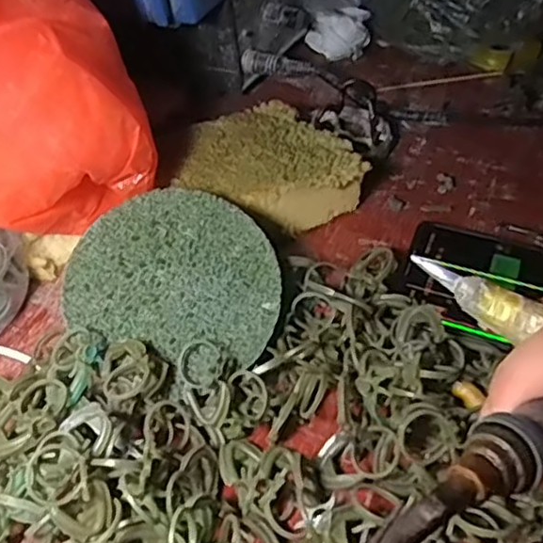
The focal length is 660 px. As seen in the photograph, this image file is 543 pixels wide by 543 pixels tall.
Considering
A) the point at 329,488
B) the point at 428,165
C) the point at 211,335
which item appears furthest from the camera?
the point at 428,165

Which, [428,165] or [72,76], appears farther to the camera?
[428,165]

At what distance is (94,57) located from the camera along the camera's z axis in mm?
325

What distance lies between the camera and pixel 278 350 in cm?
33.0

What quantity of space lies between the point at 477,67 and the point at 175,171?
28.9cm

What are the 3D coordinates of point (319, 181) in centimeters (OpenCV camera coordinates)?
(2.8, -5.4, 38.9)

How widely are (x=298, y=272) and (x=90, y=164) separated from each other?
125 mm

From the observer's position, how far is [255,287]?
1.106 ft

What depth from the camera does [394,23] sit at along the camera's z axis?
55.3 centimetres

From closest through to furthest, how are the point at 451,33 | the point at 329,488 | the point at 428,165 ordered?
the point at 329,488 → the point at 428,165 → the point at 451,33

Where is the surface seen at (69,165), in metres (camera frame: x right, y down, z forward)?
(-0.096, -0.050, 0.303)

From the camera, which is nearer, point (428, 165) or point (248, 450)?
point (248, 450)

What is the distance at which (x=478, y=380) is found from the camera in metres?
0.324

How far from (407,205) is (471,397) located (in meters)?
0.145

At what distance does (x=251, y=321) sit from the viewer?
0.331 meters

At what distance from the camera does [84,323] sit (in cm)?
32.7

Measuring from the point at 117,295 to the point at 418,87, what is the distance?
0.314m

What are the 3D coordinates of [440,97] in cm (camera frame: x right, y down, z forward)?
(13.0, -13.5, 51.3)

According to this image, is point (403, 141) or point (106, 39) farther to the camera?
point (403, 141)

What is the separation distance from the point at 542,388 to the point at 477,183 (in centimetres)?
23.5

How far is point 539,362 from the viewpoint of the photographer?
0.750ft

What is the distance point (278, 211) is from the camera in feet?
1.290

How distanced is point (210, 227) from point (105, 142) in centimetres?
7.1
